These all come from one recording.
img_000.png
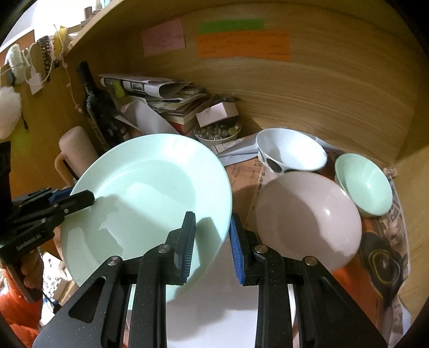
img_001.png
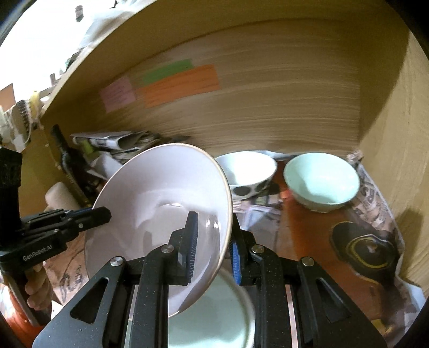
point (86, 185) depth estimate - 33.6 cm.
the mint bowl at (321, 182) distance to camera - 28.2 cm.
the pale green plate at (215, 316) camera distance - 14.4 cm.
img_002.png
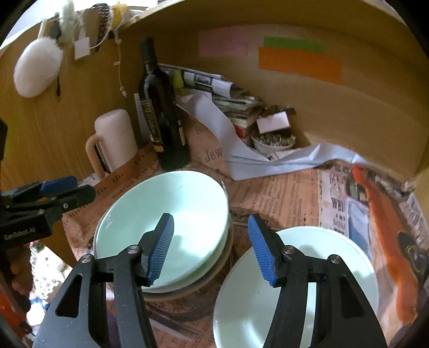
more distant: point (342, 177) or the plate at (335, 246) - Point (342, 177).
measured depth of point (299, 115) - 34.9 cm.
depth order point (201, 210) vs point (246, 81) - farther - Point (246, 81).
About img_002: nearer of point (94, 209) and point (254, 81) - Point (94, 209).
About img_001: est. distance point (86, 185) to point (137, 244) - 30.0 cm.
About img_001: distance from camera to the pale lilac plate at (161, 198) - 17.6 cm.
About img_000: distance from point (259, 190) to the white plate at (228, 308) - 19.6 cm.
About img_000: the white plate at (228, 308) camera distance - 15.2 cm.
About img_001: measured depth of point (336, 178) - 25.7 cm.
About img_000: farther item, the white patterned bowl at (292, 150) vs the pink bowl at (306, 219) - The white patterned bowl.
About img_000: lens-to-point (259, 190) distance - 28.0 cm.
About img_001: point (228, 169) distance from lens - 39.2 cm.
